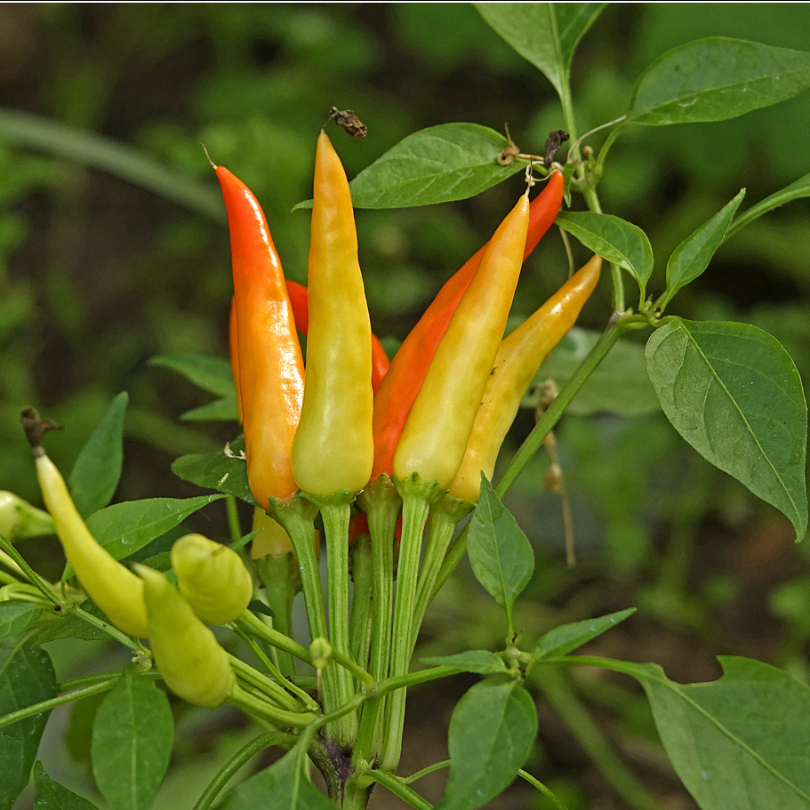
the leaf stem @ (237,767) → the green leaf @ (431,168) length (cm) = 10.0
est. distance the thick green stem @ (405,605) to the unripe chili pepper @ (333,344) (cm) = 4.1
the unripe chili pepper @ (333,344) camera depth (cm) = 22.2
the thick green stem @ (405,605) z distance from camera (cm) = 22.0
the green leaf @ (431,168) z-depth (cm) = 23.6
the spot at pixel (786,484) ↔ the orange chili pepper @ (262,345) distance (cm) = 8.5
camera depth of the leaf stem @ (237,767) (cm) = 22.1
